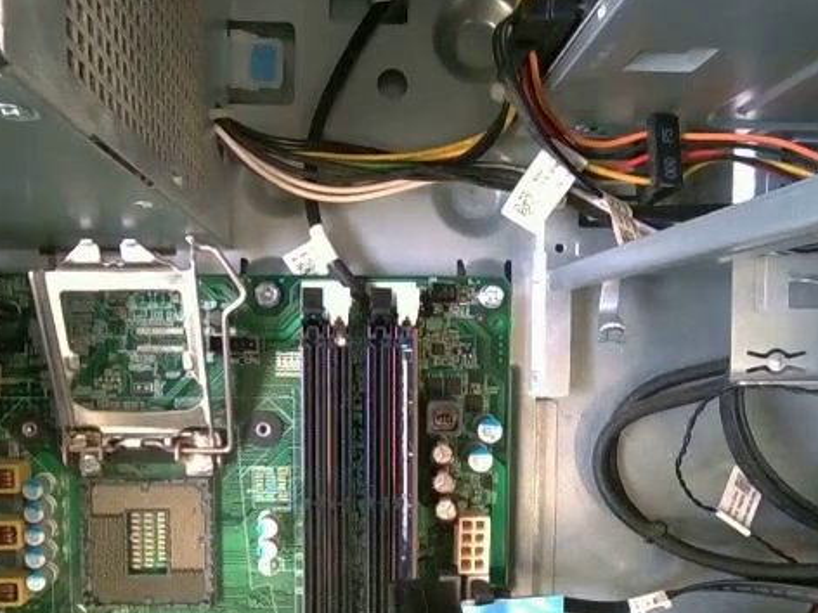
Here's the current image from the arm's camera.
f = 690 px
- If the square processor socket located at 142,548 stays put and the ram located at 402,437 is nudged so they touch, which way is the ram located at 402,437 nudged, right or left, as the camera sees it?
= left
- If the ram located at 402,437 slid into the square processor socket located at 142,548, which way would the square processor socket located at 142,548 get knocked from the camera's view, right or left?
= left
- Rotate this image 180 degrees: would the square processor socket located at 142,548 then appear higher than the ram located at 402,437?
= yes
